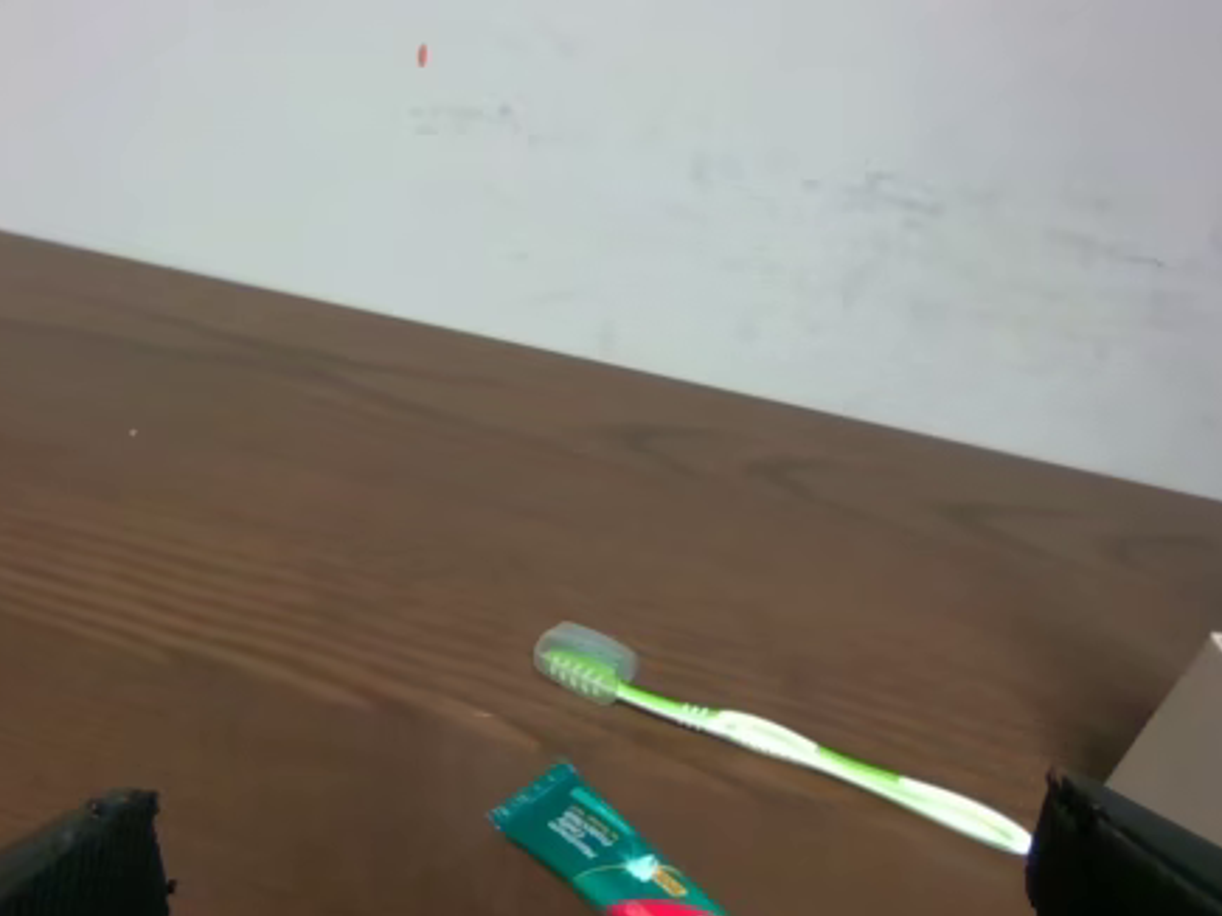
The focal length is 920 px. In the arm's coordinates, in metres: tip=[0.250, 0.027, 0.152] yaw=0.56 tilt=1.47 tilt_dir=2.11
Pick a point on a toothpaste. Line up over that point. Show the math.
Toothpaste: at (557, 819)
Where the gripper would land: below the picture
Offset right in the picture ~ 0.025 m
Offset up in the picture ~ 0.132 m
Picture right, in the arm's axes = (cos(yaw), sin(yaw)) = (cos(0.56), sin(0.56)) = (0.847, 0.531)
Picture up, in the arm's axes = (-sin(yaw), cos(yaw)) = (-0.531, 0.847)
Move = offset right * picture right + offset up * picture up = 0.025 * (0.847, 0.531) + 0.132 * (-0.531, 0.847) = (-0.049, 0.125) m
New position = tip + move = (0.250, 0.027) + (-0.049, 0.125) = (0.201, 0.152) m
Length of the move = sqrt((-0.049)**2 + 0.125**2) = 0.134 m
Lined up already (within 0.02 m)? 0.134 >= 0.02, so no
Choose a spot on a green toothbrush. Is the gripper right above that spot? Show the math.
Green toothbrush: at (582, 658)
Where the gripper would land: below the picture
Offset right in the picture ~ 0.032 m
Offset up in the picture ~ 0.208 m
Picture right, in the arm's axes = (cos(yaw), sin(yaw)) = (cos(0.56), sin(0.56)) = (0.847, 0.531)
Picture up, in the arm's axes = (-sin(yaw), cos(yaw)) = (-0.531, 0.847)
Move = offset right * picture right + offset up * picture up = 0.032 * (0.847, 0.531) + 0.208 * (-0.531, 0.847) = (-0.083, 0.193) m
New position = tip + move = (0.250, 0.027) + (-0.083, 0.193) = (0.167, 0.220) m
Length of the move = sqrt((-0.083)**2 + 0.193**2) = 0.210 m
Lined up (within 0.02 m)? 0.210 >= 0.02, so no
